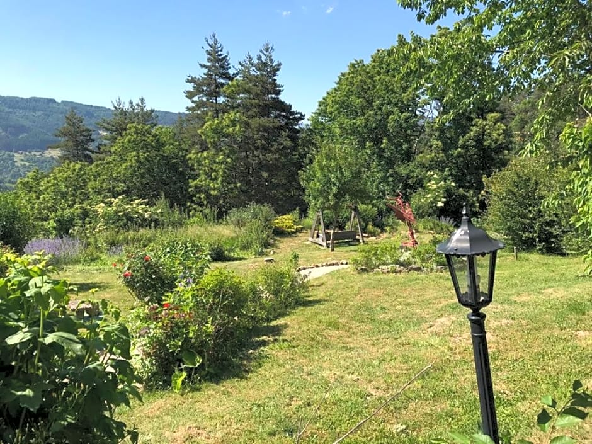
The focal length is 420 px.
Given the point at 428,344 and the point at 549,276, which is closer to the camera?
the point at 428,344

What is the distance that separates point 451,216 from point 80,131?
30964mm

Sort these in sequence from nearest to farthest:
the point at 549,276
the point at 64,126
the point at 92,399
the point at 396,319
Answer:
the point at 92,399
the point at 396,319
the point at 549,276
the point at 64,126

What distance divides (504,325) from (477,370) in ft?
11.4

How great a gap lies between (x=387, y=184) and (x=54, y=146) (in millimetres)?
29330

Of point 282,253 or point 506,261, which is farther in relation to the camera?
point 282,253

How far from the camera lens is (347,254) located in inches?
488

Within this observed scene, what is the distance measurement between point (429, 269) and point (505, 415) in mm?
6084

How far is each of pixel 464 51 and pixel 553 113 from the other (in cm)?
143

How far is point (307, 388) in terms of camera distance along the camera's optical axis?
3807 millimetres

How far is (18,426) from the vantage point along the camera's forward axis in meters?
1.57

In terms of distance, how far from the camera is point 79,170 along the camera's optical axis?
21203mm

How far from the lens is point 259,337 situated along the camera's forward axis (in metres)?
5.35

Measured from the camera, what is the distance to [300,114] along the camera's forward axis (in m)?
27.3

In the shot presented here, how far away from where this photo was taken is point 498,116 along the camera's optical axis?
20000mm

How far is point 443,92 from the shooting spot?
6434 mm

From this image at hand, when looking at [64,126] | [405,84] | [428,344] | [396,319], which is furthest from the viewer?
[64,126]

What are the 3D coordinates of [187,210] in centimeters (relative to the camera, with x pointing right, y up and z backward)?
(-590, 65, -2302)

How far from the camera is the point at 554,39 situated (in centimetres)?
486

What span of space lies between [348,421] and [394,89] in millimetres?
20010

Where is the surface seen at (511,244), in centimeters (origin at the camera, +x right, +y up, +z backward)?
(601, -63, -1174)

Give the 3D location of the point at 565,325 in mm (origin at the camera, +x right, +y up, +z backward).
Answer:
(3161, -1220, -4949)
